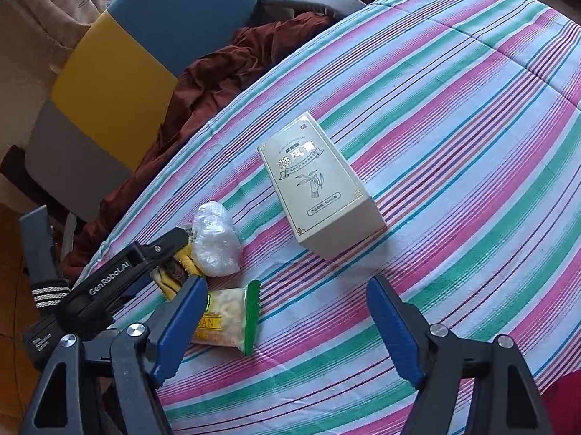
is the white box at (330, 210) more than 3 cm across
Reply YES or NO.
YES
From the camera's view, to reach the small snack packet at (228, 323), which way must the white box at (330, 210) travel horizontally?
left
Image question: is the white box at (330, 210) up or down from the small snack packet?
up
